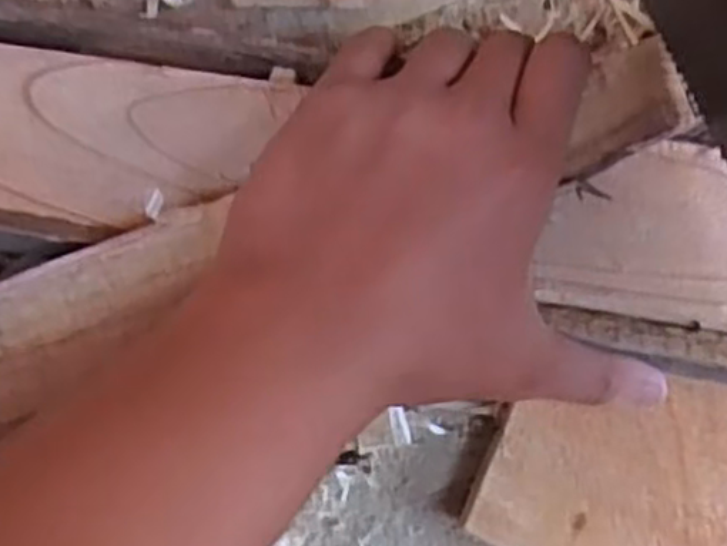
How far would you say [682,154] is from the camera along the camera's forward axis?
33.6 cm

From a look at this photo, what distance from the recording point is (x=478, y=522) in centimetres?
37.7

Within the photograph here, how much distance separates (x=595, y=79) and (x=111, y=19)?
169mm

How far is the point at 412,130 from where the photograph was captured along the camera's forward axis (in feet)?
0.963

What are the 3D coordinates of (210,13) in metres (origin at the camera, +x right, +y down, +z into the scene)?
(-0.060, -0.101, 0.404)

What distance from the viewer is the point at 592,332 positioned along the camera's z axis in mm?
324

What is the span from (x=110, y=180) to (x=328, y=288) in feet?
0.364

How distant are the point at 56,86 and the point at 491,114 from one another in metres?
0.149

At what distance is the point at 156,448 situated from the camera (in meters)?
0.218

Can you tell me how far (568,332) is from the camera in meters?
0.323

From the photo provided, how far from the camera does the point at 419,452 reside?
0.399 meters

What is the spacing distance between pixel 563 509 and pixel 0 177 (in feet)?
0.754

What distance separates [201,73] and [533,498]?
192mm

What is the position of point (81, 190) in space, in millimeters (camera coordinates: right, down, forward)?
(-93, -27, 341)

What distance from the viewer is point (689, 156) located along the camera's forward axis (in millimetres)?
335

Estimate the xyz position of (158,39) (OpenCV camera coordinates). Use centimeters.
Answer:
(-7.1, -8.2, 36.0)

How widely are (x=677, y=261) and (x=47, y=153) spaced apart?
20.9 cm

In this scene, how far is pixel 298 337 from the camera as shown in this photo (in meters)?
0.255
